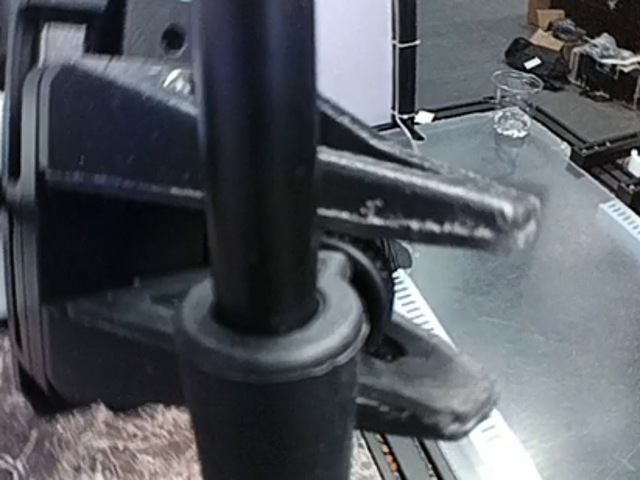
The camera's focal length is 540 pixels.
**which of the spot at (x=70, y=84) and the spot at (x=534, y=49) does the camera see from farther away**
the spot at (x=534, y=49)

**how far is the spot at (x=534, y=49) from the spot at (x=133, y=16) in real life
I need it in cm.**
350.1 cm

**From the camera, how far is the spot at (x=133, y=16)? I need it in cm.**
11.5 cm

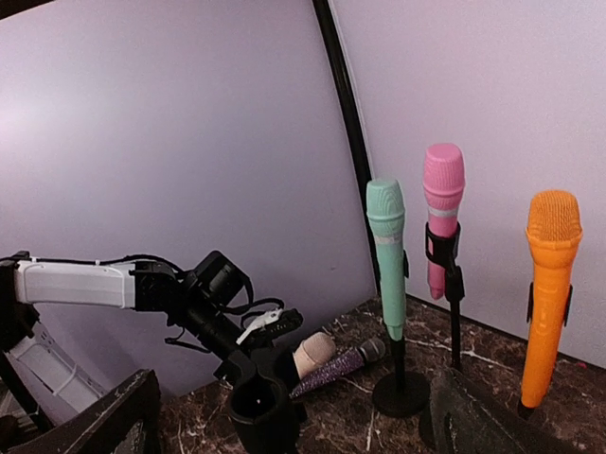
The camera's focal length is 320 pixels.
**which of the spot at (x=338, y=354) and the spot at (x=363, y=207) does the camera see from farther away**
the spot at (x=363, y=207)

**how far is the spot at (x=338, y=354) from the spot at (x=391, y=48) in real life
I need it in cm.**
69.8 cm

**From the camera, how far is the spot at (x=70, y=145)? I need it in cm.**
52.3 cm

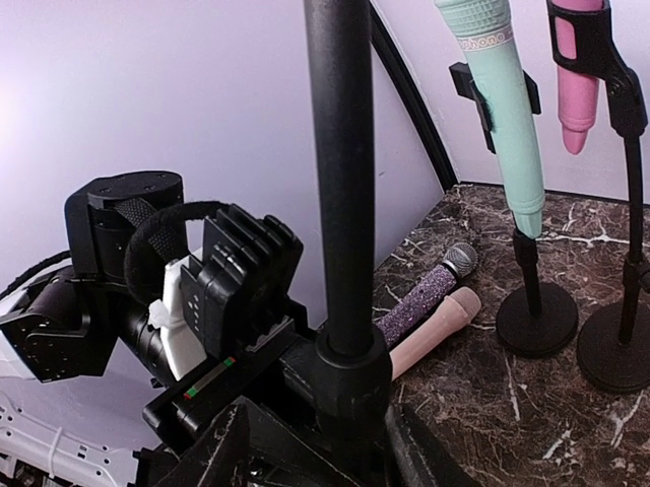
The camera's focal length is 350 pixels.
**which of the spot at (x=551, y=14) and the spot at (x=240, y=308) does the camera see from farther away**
the spot at (x=551, y=14)

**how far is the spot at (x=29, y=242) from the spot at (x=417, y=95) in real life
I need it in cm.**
73.9 cm

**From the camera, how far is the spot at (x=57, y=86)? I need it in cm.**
36.4 cm

